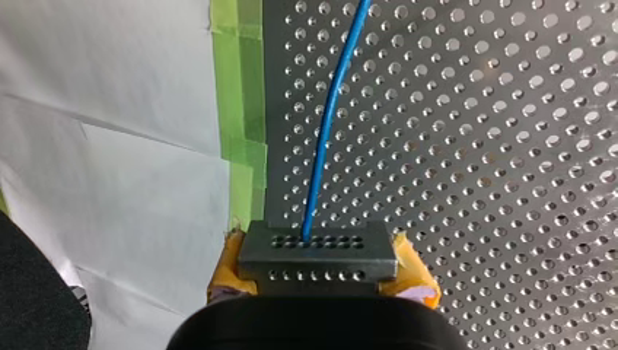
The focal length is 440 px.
Query: Which one is deeper in the image, pixel column 442, row 203 or pixel column 145, row 285? Reply in plain English.
Result: Pixel column 145, row 285 is further away.
Query: Tell me by how much pixel column 427, row 245 is farther from the camera than pixel column 518, row 96. Measure in millimetres. Reply in plain English.
Result: Pixel column 427, row 245 is farther by 69 mm.
Query: Tell me the distance from the camera to pixel column 564, row 32. Measure in millimetres. Reply in plain English.
Result: Around 290 mm.
Query: So how far away from us is pixel column 443, row 286 in this picture, in millimetres? Reply in plain English.
Result: Depth: 397 mm.
